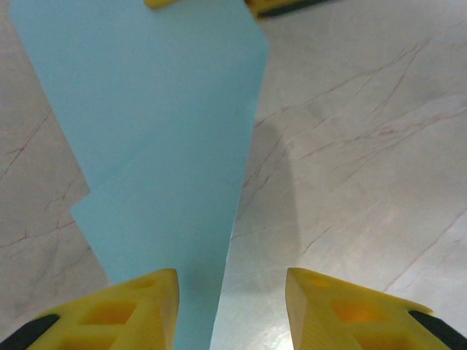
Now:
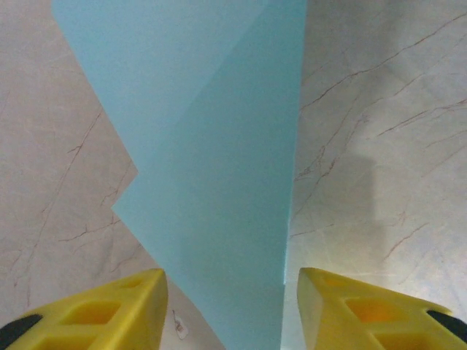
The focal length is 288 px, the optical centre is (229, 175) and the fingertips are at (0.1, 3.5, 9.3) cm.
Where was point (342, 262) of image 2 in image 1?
[271, 257]
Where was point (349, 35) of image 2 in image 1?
[282, 77]
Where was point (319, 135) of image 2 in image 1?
[257, 155]
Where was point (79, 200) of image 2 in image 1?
[18, 204]
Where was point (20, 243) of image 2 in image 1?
out of view
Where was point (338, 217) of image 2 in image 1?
[269, 222]
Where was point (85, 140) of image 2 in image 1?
[28, 143]
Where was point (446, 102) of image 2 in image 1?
[347, 137]
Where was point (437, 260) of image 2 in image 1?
[338, 254]
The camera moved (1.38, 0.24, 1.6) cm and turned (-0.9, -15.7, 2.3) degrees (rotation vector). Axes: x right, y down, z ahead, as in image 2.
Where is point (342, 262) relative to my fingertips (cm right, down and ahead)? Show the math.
In image 1: (271, 257)
Lens distortion: small
Without the rotation = (271, 257) rotated by (0.9, 15.7, -2.3) degrees = (360, 255)
Shift in x = 360 - 342 = 18 px
Pixels from centre = 360 - 229 = 131 px
Depth = (focal length · move right - pixels from centre · move ahead) / shift = (288 · 1.38 - 131 · 1.6) / 18 = (397.44 - 209.6) / 18 = 187.84 / 18 = 10.4 cm
Right of the camera = (x - centre x) · depth / focal length = (342 - 229) · 10.4 / 288 = 4.1 cm
Down from the camera = (y - centre y) · depth / focal length = (262 - 175) · 10.4 / 288 = 3.1 cm
From the fingertips = (right, down, depth) - fingertips = (4.1, 3.1, 10.4) - (0.1, 3.5, 9.3) = (4.0, -0.4, 1.1) cm
Is that point where the fingertips would close? maybe
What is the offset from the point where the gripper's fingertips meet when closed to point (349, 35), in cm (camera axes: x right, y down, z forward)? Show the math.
In image 1: (282, 77)
Lens distortion: small
Without the rotation = (282, 77) rotated by (0.9, 15.7, -2.3) degrees = (366, 58)
Shift in y = 58 - 35 = 23 px
Pixels from centre = 58 - 175 = -117 px
Depth = (focal length · move down - pixels from centre · move ahead) / shift = (288 · 0.24 - (-117) · 1.6) / 23 = (69.12 - (-187.2)) / 23 = 256.32 / 23 = 11.1 cm
Right of the camera = (x - centre x) · depth / focal length = (349 - 229) · 11.1 / 288 = 4.6 cm
Down from the camera = (y - centre y) · depth / focal length = (35 - 175) · 11.1 / 288 = -5.4 cm
From the fingertips = (right, down, depth) - fingertips = (4.6, -5.4, 11.1) - (0.1, 3.5, 9.3) = (4.5, -8.9, 1.8) cm
Is that point where the fingertips would close? no
